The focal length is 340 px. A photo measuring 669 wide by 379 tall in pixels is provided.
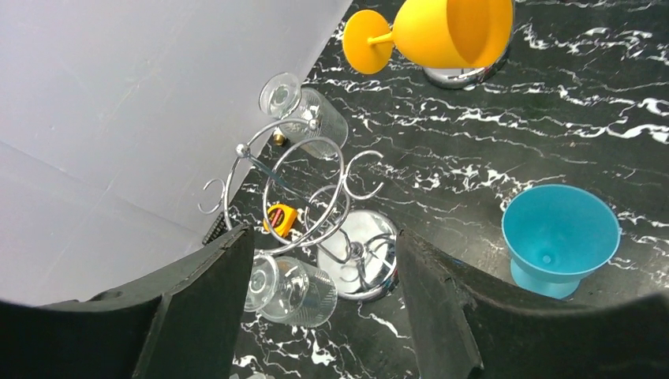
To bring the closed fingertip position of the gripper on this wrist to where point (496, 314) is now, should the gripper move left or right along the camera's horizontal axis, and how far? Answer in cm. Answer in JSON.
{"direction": "right", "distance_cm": 3.3}

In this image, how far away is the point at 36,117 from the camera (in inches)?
17.76

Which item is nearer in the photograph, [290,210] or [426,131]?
[426,131]

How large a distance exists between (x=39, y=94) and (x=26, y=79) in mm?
21

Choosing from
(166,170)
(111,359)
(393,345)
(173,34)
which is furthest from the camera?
(166,170)

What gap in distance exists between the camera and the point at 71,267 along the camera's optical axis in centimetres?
53.7

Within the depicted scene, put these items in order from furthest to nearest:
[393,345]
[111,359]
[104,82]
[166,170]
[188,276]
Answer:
[166,170] → [104,82] → [393,345] → [188,276] → [111,359]

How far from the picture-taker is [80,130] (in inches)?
19.38

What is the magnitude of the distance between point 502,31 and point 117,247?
635 mm

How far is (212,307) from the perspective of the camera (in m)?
0.098

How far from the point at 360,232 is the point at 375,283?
85mm

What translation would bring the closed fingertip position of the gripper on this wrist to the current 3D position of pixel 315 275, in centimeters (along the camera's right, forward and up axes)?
(-1.1, 22.5, -7.3)

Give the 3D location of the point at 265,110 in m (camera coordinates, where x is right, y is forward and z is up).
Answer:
(-0.071, 0.385, 0.092)

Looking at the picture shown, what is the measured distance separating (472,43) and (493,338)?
294 millimetres

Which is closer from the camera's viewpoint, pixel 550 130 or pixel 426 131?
pixel 550 130

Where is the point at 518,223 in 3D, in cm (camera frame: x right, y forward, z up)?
(19.1, 33.9, -3.1)

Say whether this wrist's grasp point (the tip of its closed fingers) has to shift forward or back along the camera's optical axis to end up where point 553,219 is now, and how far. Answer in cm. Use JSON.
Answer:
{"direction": "forward", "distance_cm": 19.1}

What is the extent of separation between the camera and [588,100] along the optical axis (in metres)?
0.481

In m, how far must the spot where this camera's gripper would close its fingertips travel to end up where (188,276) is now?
0.070

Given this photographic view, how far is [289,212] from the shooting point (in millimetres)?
624

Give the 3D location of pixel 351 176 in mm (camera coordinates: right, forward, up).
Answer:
(42, 616, 29)

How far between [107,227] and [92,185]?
77 mm

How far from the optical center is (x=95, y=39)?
47.6cm

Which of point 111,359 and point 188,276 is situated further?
point 188,276

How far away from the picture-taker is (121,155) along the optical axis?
54.4 cm

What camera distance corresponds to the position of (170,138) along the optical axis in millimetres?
596

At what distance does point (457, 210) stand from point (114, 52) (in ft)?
1.830
